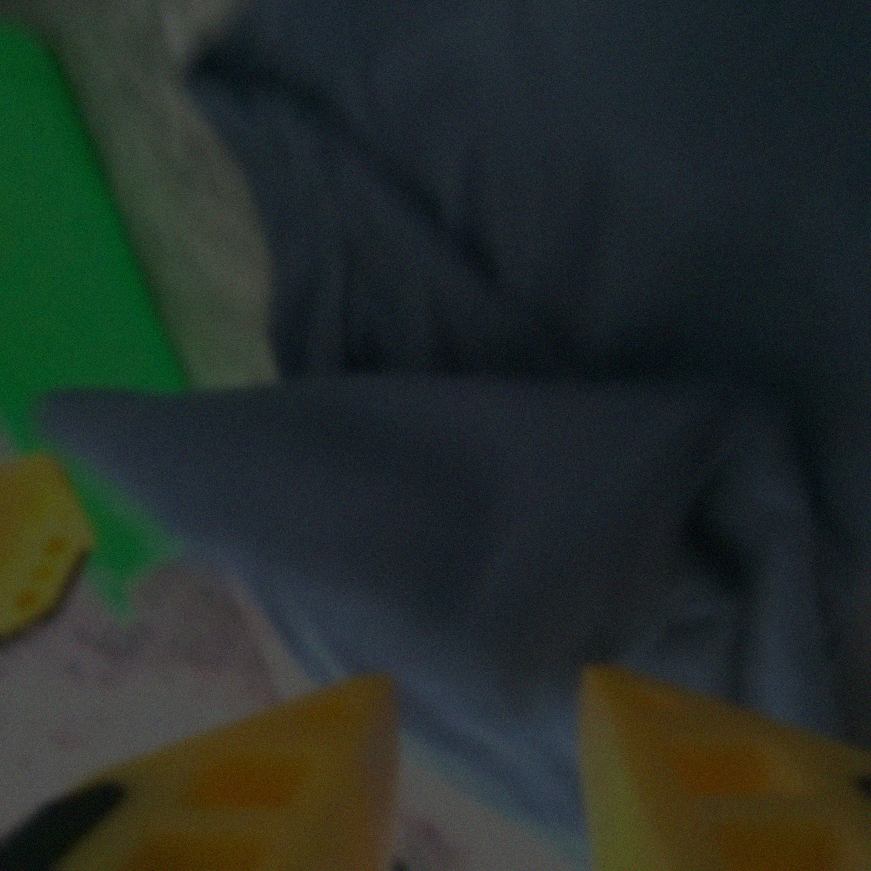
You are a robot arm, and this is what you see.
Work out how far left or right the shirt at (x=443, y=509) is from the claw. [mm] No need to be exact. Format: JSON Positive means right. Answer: {"right_mm": -8}
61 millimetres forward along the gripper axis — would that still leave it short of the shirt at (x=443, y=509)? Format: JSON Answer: {"answer": false}
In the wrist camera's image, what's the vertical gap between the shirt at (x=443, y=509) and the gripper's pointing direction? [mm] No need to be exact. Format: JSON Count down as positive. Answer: {"down_mm": -2}
